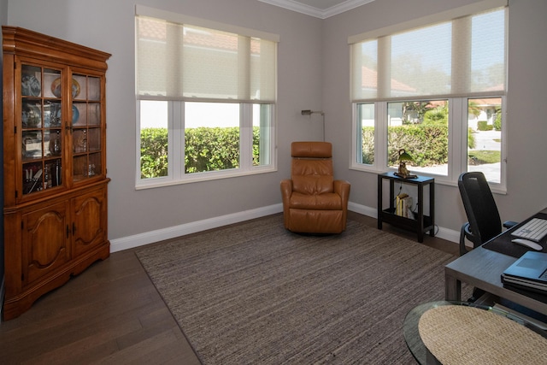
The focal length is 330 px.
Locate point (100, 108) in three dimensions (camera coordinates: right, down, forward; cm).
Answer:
(-169, -73, 321)

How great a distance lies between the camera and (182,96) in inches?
154

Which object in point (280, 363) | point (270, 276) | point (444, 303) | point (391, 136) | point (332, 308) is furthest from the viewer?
point (391, 136)

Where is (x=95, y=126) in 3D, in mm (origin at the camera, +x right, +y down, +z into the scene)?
(-1735, -541, 3197)

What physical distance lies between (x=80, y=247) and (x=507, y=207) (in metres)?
4.21

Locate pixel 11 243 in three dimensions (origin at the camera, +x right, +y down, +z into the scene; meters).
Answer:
(-1.87, 0.43, 2.34)

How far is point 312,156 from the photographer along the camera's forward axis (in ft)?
14.9

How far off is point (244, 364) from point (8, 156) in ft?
7.01

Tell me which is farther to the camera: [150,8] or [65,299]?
[150,8]

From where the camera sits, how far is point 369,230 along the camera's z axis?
4227 millimetres

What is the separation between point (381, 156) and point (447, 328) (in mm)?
3691

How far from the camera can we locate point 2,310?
2.32m

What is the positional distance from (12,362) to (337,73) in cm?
493

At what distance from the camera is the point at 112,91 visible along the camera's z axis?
3.46 m

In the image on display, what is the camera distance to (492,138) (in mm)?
3498

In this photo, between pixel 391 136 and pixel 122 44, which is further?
pixel 391 136

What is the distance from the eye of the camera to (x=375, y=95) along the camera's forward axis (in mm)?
4574

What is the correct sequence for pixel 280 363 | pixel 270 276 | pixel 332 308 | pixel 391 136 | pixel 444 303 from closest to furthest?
pixel 444 303 < pixel 280 363 < pixel 332 308 < pixel 270 276 < pixel 391 136

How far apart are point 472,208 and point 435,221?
220 cm

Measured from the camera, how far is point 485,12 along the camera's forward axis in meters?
3.39

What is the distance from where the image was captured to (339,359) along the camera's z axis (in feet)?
6.35

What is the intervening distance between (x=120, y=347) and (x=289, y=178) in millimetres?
3470

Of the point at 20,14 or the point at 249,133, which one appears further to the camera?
the point at 249,133
